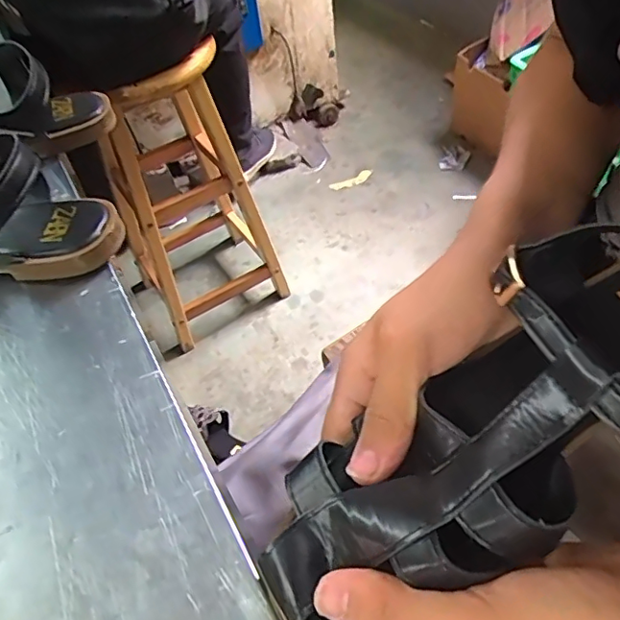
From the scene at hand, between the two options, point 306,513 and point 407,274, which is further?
point 407,274

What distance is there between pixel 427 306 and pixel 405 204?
1329 mm

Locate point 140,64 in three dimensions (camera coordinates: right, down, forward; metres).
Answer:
(-0.249, -0.361, 0.801)

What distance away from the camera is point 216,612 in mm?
228

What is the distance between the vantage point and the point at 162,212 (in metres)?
1.075

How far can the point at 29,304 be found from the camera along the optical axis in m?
0.354

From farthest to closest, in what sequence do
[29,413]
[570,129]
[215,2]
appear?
[215,2], [570,129], [29,413]

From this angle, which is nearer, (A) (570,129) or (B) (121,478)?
(B) (121,478)

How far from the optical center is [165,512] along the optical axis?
0.256 metres

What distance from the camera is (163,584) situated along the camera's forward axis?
0.237 metres

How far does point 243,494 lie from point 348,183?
4.286ft

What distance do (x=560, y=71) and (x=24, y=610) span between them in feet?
1.379

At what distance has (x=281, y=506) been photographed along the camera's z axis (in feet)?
1.280

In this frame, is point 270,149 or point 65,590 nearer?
point 65,590

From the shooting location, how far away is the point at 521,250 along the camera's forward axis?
22.7 centimetres

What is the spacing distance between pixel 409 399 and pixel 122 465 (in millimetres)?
147

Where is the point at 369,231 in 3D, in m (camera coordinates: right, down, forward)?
(0.161, -0.210, 1.462)

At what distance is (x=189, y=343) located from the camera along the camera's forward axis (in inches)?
50.36

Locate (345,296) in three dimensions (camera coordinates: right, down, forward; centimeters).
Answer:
(8.7, -3.5, 135.7)

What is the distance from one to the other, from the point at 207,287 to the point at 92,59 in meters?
0.731

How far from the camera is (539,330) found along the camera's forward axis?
0.706ft

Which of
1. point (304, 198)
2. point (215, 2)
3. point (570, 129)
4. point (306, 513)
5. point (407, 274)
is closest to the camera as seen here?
point (306, 513)

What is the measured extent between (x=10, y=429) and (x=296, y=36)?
5.068 feet
